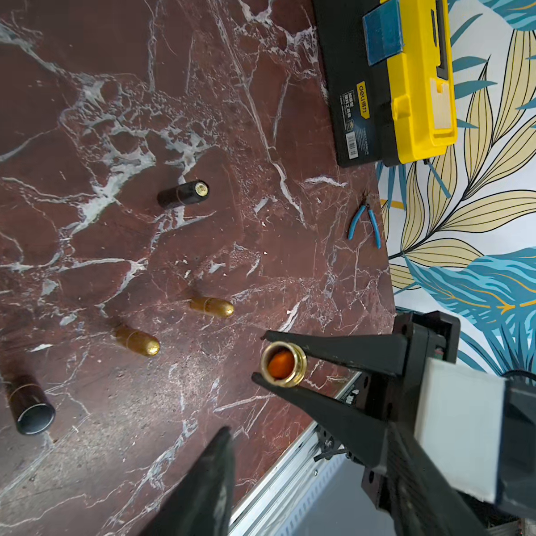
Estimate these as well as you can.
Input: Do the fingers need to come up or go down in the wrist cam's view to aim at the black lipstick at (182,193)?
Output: up
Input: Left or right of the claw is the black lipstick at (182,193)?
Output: left
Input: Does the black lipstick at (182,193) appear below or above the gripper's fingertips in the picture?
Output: above
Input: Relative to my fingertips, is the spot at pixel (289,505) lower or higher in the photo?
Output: lower
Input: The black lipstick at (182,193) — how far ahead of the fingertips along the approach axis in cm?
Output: 23.4 cm
